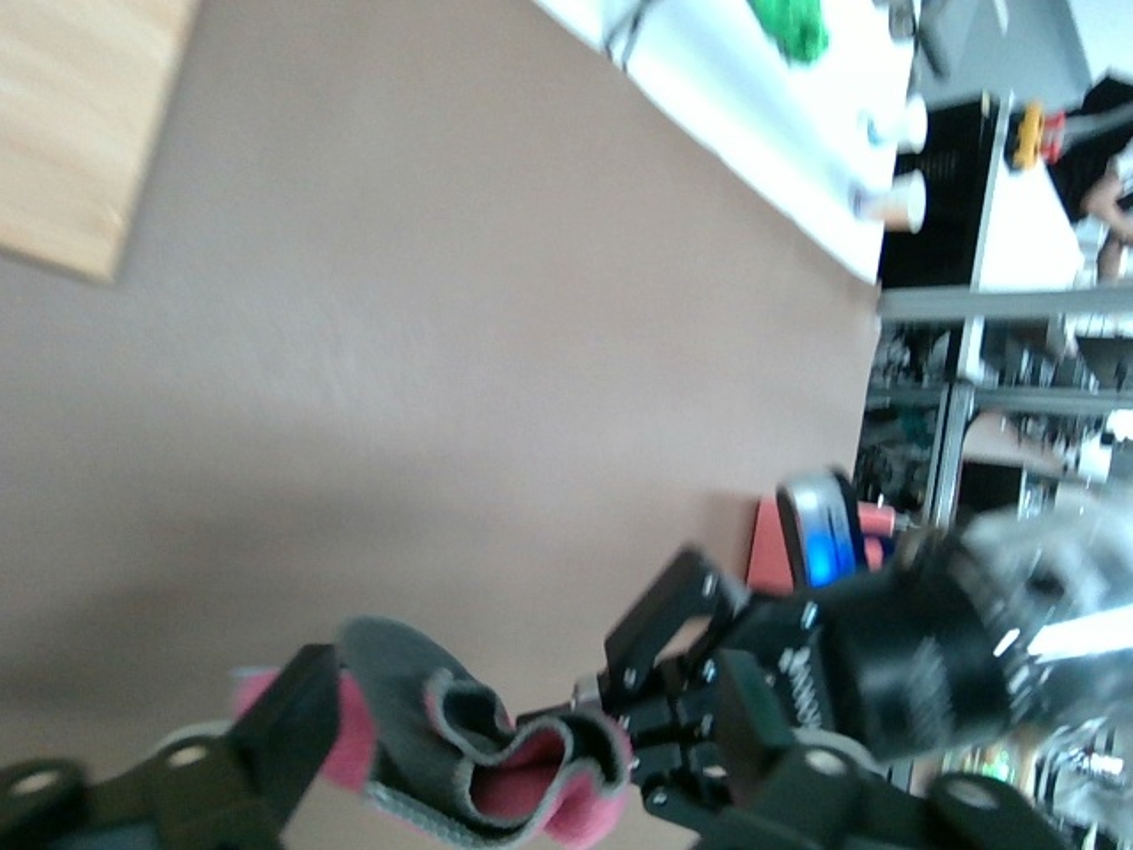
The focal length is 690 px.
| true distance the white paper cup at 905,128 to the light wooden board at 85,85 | 120 cm |
